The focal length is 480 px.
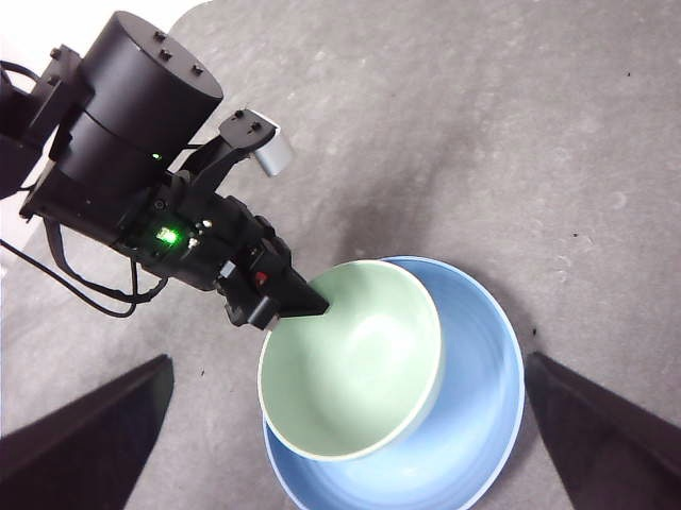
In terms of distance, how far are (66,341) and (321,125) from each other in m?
0.399

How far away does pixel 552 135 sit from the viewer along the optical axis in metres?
0.403

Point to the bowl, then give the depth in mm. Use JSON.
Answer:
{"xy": [356, 362], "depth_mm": 356}

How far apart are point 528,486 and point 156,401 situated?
0.258 meters

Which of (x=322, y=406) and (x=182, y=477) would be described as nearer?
(x=322, y=406)

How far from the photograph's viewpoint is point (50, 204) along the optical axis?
24.8 centimetres

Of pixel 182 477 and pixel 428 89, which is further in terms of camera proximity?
pixel 428 89

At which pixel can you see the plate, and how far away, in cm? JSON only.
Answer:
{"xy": [479, 424], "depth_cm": 31.6}

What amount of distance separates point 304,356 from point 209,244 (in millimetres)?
116

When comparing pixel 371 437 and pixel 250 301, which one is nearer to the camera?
pixel 250 301

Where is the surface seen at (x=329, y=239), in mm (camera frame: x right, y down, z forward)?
(-19, -13, 463)

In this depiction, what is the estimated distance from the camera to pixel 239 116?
0.942ft

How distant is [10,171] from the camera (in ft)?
0.784

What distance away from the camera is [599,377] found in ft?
0.991

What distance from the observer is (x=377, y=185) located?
46.9cm

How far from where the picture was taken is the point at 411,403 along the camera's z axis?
0.324 m

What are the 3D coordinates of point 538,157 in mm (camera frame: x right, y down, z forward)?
(158, -80, 399)

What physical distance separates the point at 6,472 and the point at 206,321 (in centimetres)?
42.4

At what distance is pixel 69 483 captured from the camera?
0.084 metres
